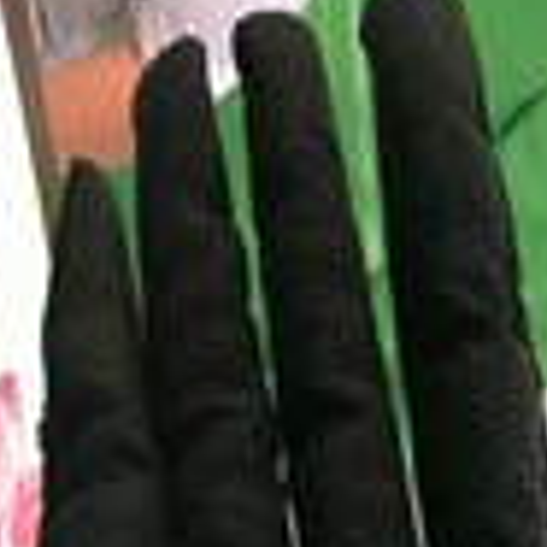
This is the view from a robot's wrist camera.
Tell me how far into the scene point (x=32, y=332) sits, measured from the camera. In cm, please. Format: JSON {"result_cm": 39.4}
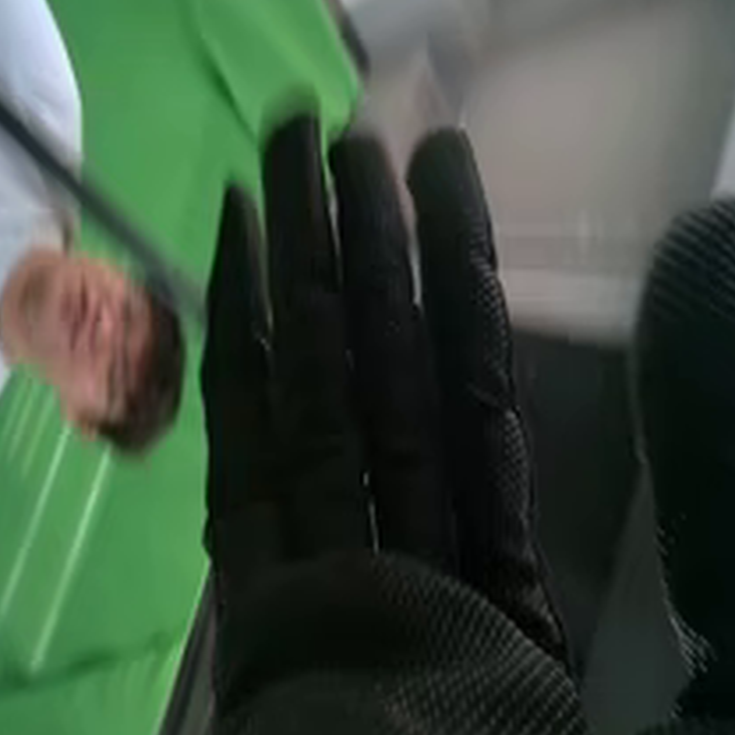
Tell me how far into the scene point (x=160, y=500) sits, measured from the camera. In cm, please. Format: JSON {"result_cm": 124.0}
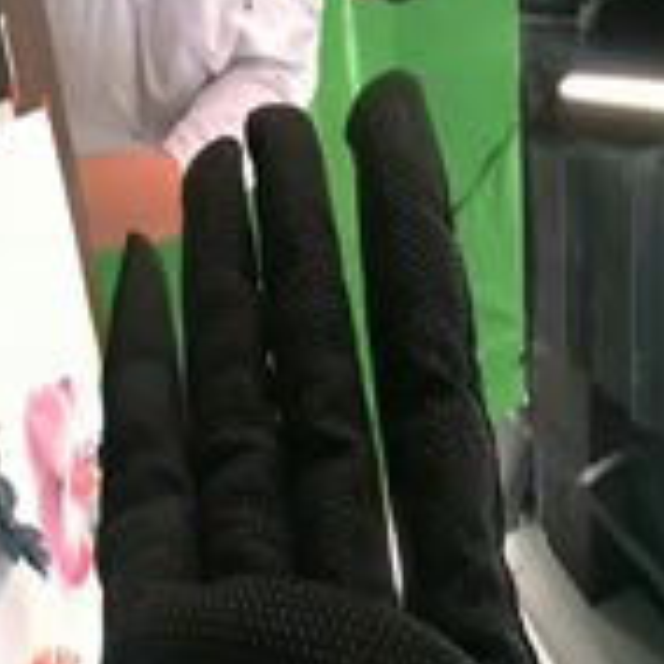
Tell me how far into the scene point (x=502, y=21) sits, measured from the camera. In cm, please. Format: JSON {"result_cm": 150.0}
